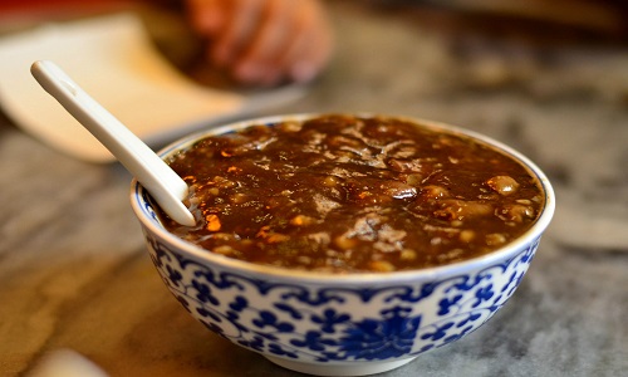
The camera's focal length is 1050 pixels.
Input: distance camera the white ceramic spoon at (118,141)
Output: about 343 mm
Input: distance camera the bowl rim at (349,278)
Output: about 298 mm
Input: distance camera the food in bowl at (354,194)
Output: about 342 mm
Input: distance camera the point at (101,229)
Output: about 457 mm
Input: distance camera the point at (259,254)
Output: about 316 mm
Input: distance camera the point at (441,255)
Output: about 315 mm
